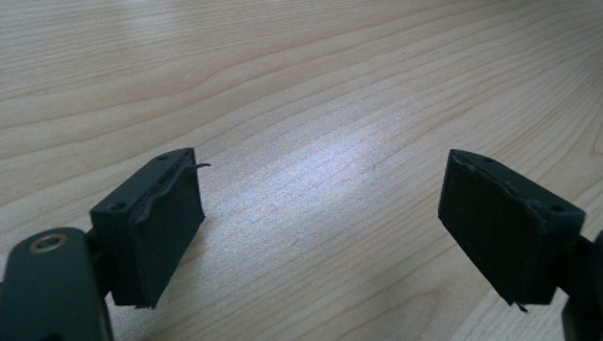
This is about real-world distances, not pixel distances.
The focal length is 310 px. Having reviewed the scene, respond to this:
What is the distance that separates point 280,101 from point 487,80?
0.132 meters

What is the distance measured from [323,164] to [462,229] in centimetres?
6.1

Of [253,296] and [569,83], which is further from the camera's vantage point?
[569,83]

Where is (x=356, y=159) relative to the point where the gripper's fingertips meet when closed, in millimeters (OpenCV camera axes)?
(15, -7, 27)

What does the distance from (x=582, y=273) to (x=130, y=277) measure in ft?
0.312

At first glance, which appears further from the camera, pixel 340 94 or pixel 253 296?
pixel 340 94

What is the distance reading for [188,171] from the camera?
3.51 inches

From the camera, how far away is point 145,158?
0.118 metres

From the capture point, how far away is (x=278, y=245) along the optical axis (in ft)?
0.373

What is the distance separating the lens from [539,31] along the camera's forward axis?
229 millimetres

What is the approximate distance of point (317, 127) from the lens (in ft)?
0.467

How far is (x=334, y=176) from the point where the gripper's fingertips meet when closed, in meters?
0.021

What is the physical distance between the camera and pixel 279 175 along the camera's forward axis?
0.416ft

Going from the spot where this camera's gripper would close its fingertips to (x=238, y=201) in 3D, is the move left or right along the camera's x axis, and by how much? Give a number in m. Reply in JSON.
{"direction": "left", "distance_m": 0.034}

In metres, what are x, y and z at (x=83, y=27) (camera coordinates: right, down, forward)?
(-0.099, -0.065, 0.139)

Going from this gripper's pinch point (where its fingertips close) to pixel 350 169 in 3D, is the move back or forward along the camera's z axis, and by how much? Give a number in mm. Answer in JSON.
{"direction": "forward", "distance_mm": 24}

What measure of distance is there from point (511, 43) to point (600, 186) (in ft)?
0.360

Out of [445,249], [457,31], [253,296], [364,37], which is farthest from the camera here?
[457,31]

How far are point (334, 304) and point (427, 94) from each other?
12.2cm

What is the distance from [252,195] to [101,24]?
0.359ft

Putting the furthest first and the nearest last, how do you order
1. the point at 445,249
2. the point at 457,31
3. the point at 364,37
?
the point at 457,31, the point at 364,37, the point at 445,249

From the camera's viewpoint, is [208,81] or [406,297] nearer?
[406,297]

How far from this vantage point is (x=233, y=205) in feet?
0.384

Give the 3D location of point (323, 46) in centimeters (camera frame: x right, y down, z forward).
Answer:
(1.2, -6.8, 16.9)

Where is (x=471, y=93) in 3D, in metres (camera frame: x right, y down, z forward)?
(0.099, -0.045, 0.178)

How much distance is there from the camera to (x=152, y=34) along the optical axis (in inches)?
5.75

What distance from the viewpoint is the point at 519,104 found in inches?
7.22
